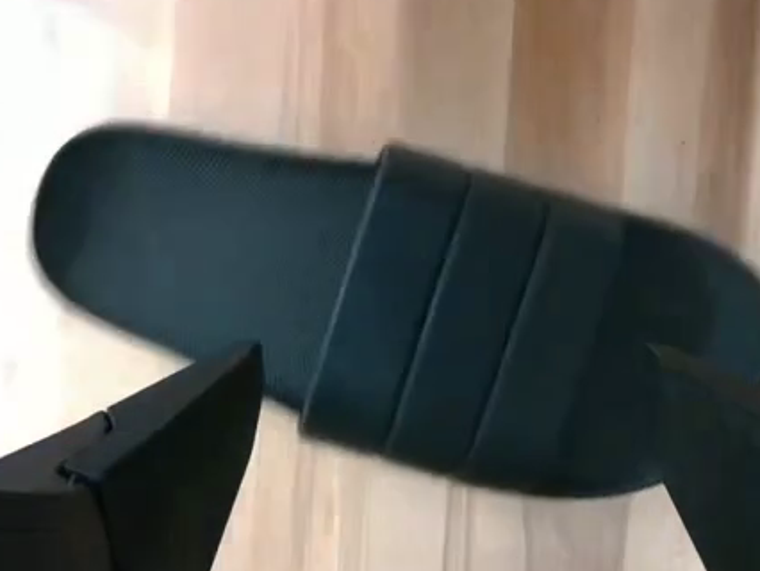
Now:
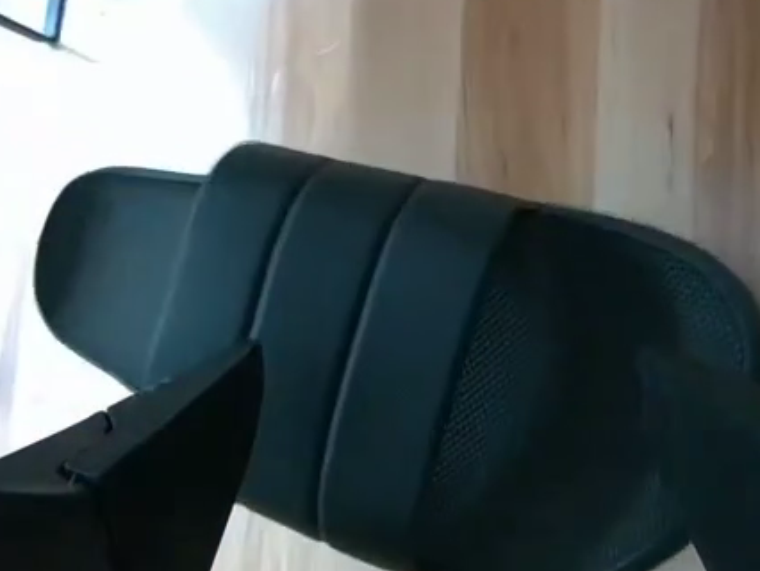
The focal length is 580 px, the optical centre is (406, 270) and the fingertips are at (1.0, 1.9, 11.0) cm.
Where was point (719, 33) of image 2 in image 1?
[722, 69]
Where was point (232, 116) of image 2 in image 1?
[260, 79]
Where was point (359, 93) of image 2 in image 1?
[407, 75]
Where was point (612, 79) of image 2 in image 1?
[640, 92]
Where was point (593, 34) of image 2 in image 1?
[626, 51]
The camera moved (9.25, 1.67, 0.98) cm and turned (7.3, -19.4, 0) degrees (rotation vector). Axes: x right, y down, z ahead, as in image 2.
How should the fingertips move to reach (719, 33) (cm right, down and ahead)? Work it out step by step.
In image 1: (722, 69)
Lens distortion: small
Corrected for the turn = (722, 69) rotated by (-7.3, 19.4, 0) degrees = (1026, 102)
Disparity in x = 1026 − 719 = 307 px
Pixels from centre = 1026 − 406 = 620 px
Depth = (focal length × move right − pixels from centre × move ahead) ÷ disparity = (580 × 9.25 − 620 × 0.98) ÷ 307 = (5365 − 607.6) ÷ 307 = 4757.4 ÷ 307 = 15.5 cm
Right of the camera ≈ 8.5 cm
Down from the camera ≈ -6.4 cm
Offset = (right, down, depth) − fingertips = (8.5, -6.4, 15.5) − (1.0, 1.9, 11.0) = (7.5, -8.3, 4.5) cm
Would the fingertips close on that exact spot? no
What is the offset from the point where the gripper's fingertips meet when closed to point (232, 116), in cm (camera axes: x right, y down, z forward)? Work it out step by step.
In image 1: (260, 79)
Lens distortion: small
Corrected for the turn = (260, 79) rotated by (-7.3, 19.4, 0) degrees = (461, 162)
Disparity in x = 461 − 232 = 229 px
Pixels from centre = 461 − 406 = 55 px
Depth = (focal length × move right − pixels from centre × move ahead) ÷ disparity = (580 × 9.25 − 55 × 0.98) ÷ 229 = (5365 − 53.9) ÷ 229 = 5311.1 ÷ 229 = 23.2 cm
Right of the camera = (x − centre x) × depth ÷ focal length = (232 − 406) × 23.2 ÷ 580 = -7.0 cm
Down from the camera = (y − centre y) × depth ÷ focal length = (116 − 270) × 23.2 ÷ 580 = -6.2 cm
Offset = (right, down, depth) − fingertips = (-7.0, -6.2, 23.2) − (1.0, 1.9, 11.0) = (-8.0, -8.1, 12.2) cm
Would the fingertips close on that exact spot? no
